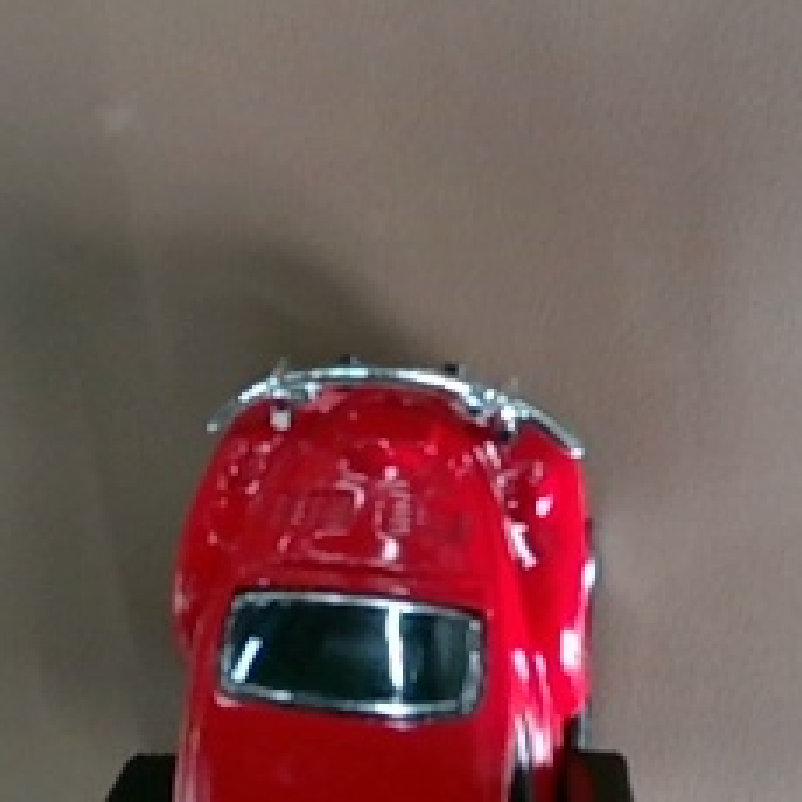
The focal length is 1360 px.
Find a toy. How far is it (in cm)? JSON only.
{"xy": [355, 684], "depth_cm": 12.8}
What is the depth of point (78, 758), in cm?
16.9
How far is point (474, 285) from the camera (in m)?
0.144
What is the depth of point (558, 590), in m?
0.139
